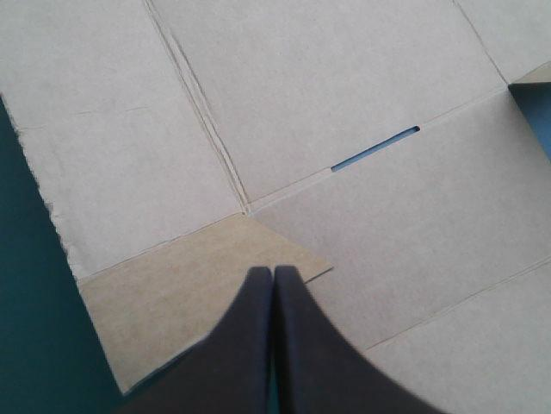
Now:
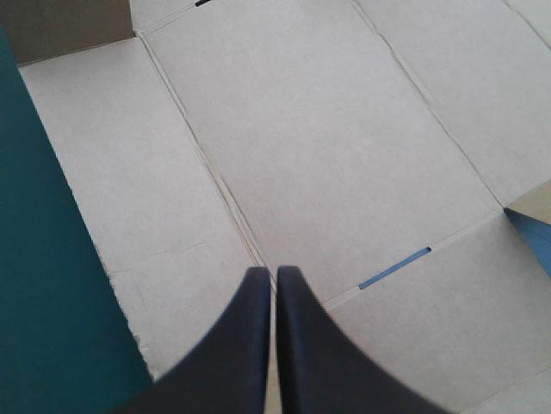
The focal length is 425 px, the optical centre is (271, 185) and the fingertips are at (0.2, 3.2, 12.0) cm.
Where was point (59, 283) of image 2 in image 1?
out of view
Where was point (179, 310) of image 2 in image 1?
[107, 179]
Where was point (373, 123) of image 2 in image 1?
out of view
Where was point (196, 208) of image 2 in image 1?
[137, 65]
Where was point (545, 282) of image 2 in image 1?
[546, 169]
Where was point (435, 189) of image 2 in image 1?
[430, 60]
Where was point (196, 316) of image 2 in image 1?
[130, 187]
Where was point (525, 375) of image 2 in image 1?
[515, 272]
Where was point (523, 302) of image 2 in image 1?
[519, 191]
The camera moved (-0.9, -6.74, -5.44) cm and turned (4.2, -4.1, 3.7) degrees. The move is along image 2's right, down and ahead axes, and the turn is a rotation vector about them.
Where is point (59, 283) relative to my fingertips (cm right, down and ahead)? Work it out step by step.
In image 1: out of view, so can't triangulate
Estimated depth ~ 33.0 cm
Right of the camera ~ -16.3 cm
Down from the camera ~ 7.5 cm
From the fingertips = (right, down, depth) - fingertips = (-16.3, 7.5, 33.0) - (0.2, 3.2, 12.0) = (-16.5, 4.3, 21.0) cm
Would closing now pinch that exact spot? no
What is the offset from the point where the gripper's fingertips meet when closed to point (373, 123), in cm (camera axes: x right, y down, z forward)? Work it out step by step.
In image 1: out of view, so can't triangulate
Estimated depth ~ 33.2 cm
Right of the camera = (x - centre x) * depth / focal length = (373 - 271) * 33.2 / 425 = 8.0 cm
Down from the camera = (y - centre y) * depth / focal length = (123 - 185) * 33.2 / 425 = -4.8 cm
From the fingertips = (right, down, depth) - fingertips = (8.0, -4.8, 33.2) - (0.2, 3.2, 12.0) = (7.8, -8.0, 21.2) cm
Would closing now pinch that exact spot? no
